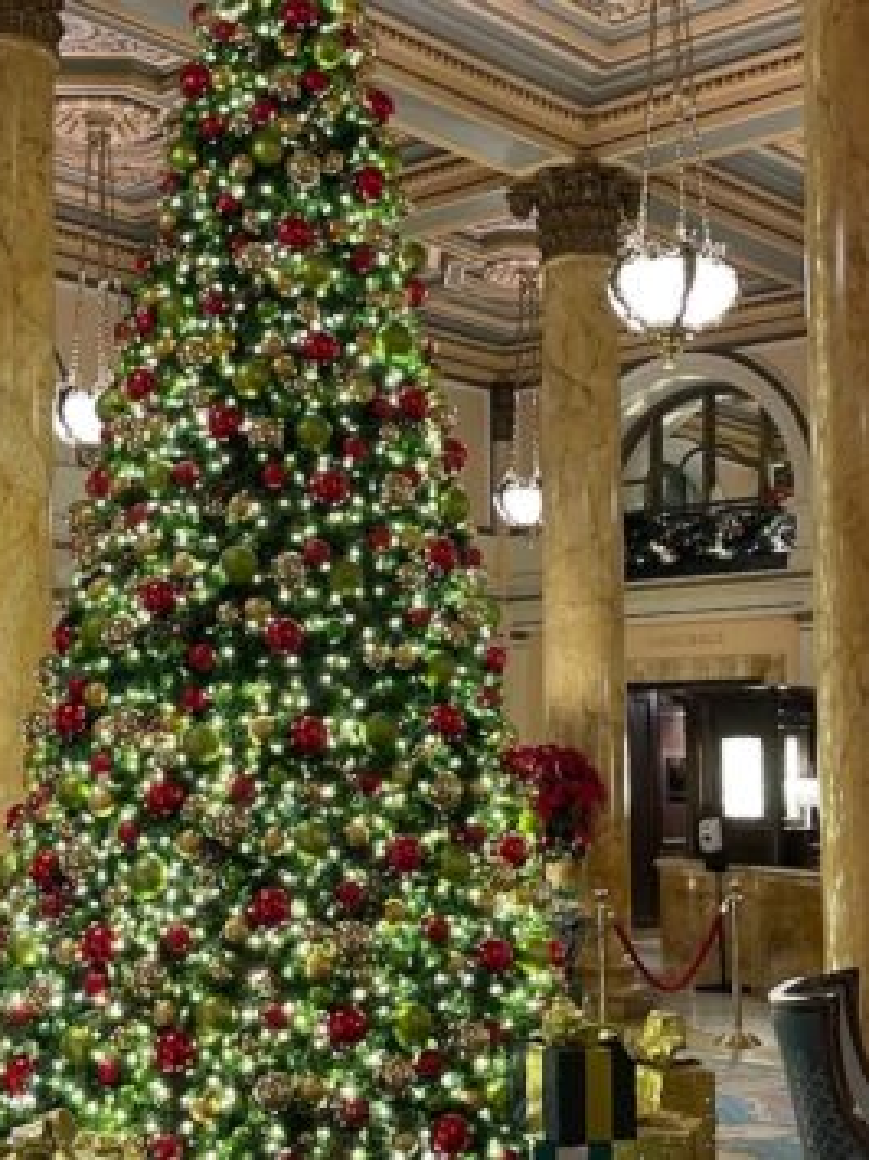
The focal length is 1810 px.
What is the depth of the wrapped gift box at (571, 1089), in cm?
371.1
